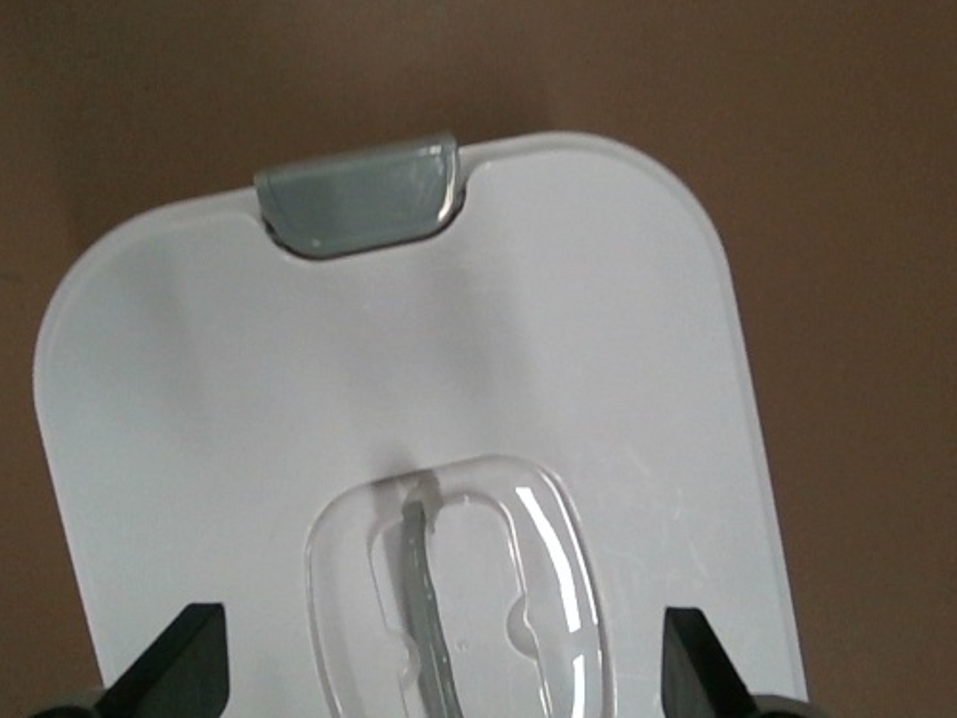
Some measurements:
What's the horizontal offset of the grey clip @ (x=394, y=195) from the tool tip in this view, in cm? Left by 2.0 cm.
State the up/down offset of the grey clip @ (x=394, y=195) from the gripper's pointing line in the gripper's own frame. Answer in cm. Up by 10.9 cm.
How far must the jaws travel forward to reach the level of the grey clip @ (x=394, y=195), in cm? 7.4 cm.
